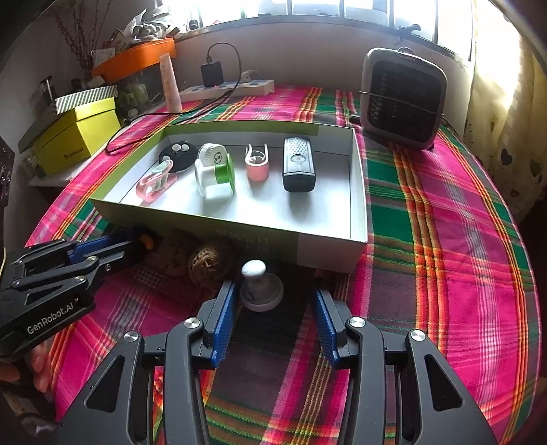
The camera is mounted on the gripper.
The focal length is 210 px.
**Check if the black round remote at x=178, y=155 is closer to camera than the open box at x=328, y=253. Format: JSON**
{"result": false}

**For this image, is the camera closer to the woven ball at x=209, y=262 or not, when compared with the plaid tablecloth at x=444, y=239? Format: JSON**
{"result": true}

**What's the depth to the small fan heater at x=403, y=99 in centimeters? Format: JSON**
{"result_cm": 18.7}

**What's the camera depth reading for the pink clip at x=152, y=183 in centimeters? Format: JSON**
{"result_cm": 17.6}

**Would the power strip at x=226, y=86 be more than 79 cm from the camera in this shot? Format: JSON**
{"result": false}

